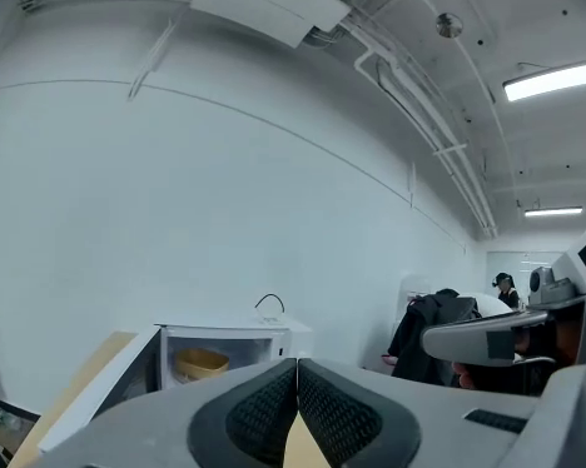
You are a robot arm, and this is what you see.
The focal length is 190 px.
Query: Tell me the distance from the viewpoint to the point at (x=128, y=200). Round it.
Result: 0.7 m
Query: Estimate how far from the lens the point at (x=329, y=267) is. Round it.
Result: 1.2 m
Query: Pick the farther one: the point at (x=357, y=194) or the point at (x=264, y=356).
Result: the point at (x=357, y=194)
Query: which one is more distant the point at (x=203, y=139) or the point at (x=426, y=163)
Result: the point at (x=426, y=163)
